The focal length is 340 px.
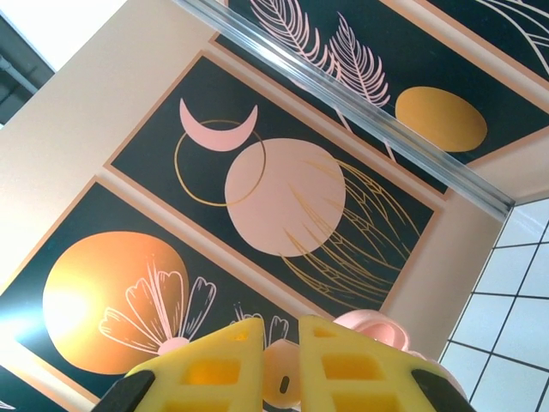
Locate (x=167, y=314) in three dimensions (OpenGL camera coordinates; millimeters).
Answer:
(-200, -197, -635)

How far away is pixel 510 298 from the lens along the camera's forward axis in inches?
21.26

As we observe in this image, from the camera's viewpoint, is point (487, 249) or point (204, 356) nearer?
point (204, 356)

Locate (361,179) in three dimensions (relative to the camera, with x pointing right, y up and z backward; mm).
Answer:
(188, 64, -731)

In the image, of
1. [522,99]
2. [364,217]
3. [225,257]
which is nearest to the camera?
[522,99]

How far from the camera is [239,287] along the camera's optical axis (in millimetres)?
661

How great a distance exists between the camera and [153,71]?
2.354 ft

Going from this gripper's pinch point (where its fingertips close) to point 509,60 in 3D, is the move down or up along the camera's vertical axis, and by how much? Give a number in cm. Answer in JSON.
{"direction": "up", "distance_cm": 24.5}

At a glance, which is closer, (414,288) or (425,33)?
(425,33)

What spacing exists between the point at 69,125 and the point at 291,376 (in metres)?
0.751

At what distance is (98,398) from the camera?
593 mm

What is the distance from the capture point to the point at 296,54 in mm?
728

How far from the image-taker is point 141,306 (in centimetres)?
63.1

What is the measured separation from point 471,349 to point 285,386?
0.589 meters

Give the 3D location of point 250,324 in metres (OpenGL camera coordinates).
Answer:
(-0.006, -0.028, -0.084)

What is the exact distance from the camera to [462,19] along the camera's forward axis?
46.3 centimetres

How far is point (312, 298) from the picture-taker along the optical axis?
0.673 m

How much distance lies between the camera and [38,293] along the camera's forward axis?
613 mm

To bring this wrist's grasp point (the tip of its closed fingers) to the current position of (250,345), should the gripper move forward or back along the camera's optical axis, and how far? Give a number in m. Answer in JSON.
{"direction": "back", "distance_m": 0.020}

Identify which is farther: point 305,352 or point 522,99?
point 522,99

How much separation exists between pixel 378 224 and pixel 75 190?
2.021 feet

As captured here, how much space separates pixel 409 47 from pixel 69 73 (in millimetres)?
661

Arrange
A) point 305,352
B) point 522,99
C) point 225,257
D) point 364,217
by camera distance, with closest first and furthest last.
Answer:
point 305,352, point 522,99, point 225,257, point 364,217

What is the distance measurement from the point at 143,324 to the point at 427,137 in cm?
68.2

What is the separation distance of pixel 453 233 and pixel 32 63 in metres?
3.011

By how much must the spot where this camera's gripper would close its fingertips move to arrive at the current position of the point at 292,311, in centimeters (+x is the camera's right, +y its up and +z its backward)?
(3.5, -16.4, -57.1)

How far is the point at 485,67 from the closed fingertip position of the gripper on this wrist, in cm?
57.5
